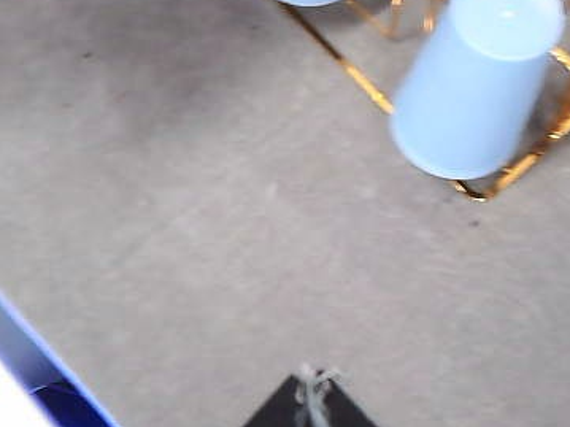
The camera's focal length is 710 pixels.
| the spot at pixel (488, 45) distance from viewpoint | 14 inches |
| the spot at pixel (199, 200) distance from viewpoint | 19 inches |
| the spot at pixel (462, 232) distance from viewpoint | 19 inches |
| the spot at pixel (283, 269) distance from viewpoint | 18 inches |
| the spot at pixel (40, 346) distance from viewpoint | 18 inches |
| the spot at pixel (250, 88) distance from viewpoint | 20 inches |
